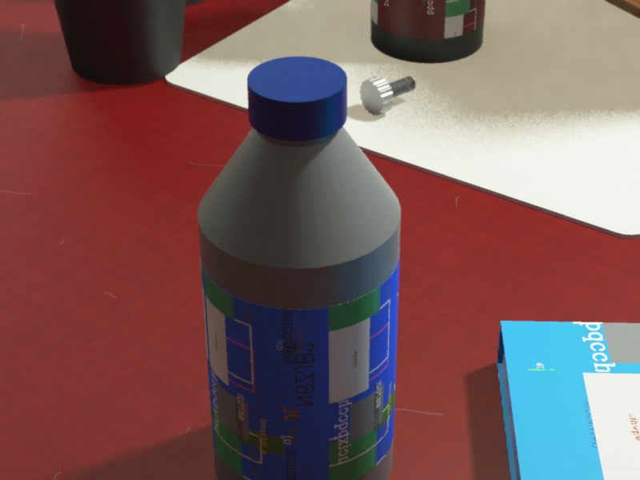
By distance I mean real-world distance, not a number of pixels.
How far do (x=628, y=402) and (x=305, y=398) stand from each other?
4.96 inches

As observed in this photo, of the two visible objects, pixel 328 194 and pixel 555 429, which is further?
pixel 555 429

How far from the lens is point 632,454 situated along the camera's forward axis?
454mm

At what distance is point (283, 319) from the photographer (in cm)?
40.9

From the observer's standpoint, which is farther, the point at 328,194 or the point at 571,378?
the point at 571,378

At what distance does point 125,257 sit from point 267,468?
0.175 metres

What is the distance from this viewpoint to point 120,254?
0.593 meters

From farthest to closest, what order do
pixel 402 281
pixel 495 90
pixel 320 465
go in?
pixel 495 90, pixel 402 281, pixel 320 465

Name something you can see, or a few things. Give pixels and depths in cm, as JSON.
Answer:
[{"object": "bottle", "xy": [300, 288], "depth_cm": 40.2}]

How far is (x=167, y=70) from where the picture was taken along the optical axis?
73.3 cm

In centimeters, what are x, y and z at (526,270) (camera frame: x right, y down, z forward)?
(9.0, 1.3, 58.1)

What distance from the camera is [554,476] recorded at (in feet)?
1.461

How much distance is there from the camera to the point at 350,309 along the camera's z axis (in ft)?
1.350

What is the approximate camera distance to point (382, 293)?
41.9 centimetres

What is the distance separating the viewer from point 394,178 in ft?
2.119

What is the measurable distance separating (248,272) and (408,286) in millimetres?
179

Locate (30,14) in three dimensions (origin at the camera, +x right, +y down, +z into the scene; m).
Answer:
(-0.176, -0.136, 0.807)

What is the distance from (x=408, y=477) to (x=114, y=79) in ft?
1.091
